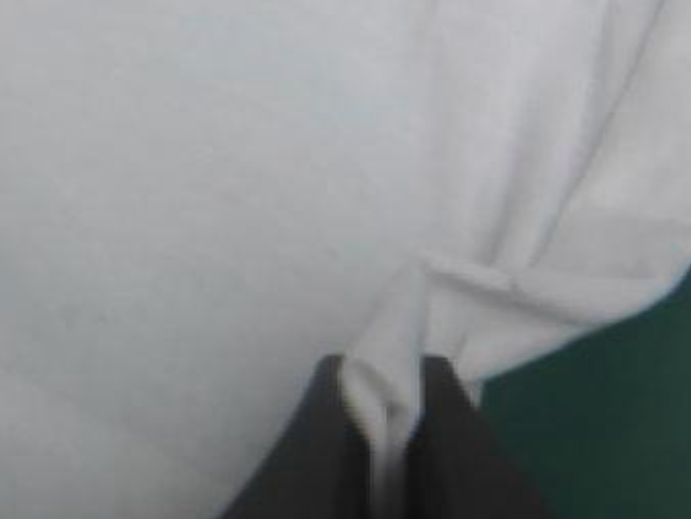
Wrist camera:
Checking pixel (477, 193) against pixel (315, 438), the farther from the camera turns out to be pixel (477, 193).
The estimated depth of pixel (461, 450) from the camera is 9.7 centimeters.
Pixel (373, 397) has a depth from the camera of 10.8 centimeters.
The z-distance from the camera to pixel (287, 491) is 9.0 centimeters.
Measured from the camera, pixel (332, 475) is 9.2 centimeters away.
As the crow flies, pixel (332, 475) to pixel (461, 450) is 1.3 centimeters.
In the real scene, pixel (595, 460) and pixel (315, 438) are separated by 14.0 centimeters, point to point.
